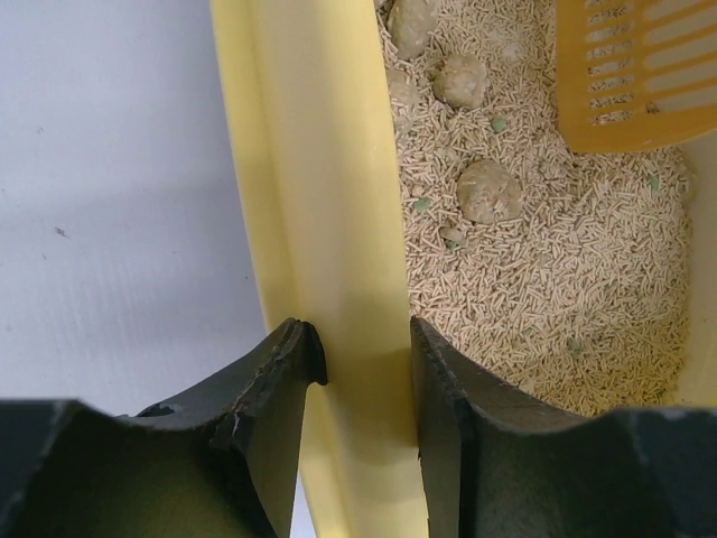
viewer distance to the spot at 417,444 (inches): 4.9
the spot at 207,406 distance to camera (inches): 2.9
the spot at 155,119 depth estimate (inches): 8.4
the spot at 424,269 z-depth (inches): 8.3
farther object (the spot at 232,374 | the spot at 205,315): spot at 205,315
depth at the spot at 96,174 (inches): 8.2
